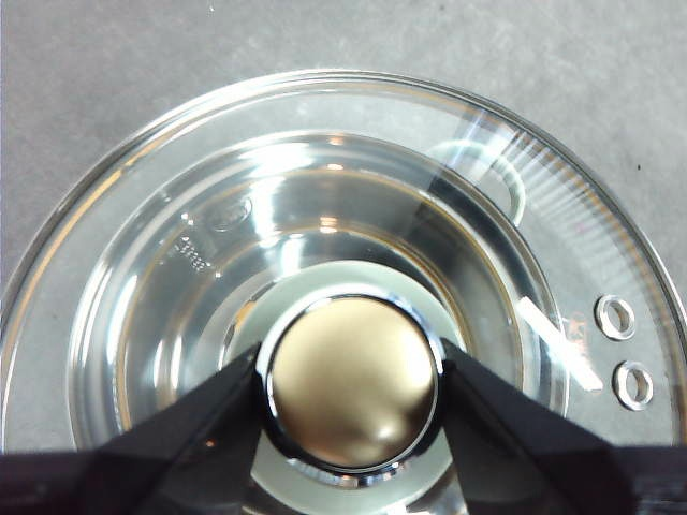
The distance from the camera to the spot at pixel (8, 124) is 41.8 cm.
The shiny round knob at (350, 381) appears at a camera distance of 10.5 cm.
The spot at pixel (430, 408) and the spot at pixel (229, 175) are 12.3 cm apart.
